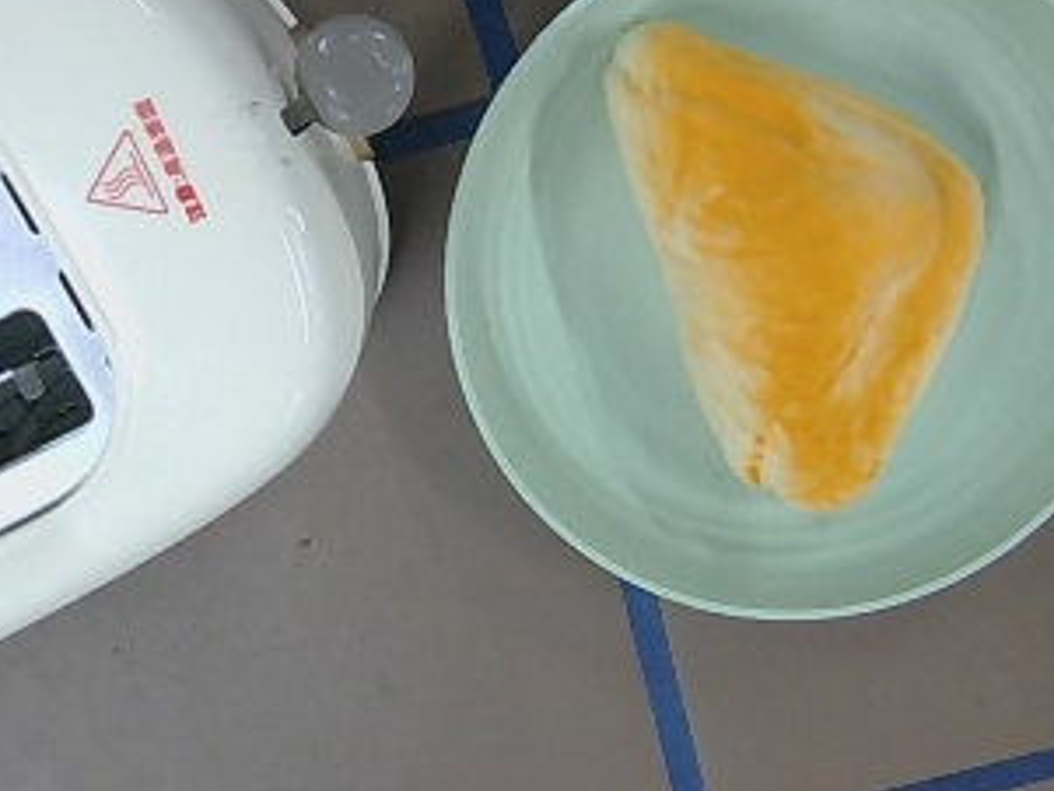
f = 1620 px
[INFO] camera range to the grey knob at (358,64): 32.6 centimeters
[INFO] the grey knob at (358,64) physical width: 2.4 centimeters
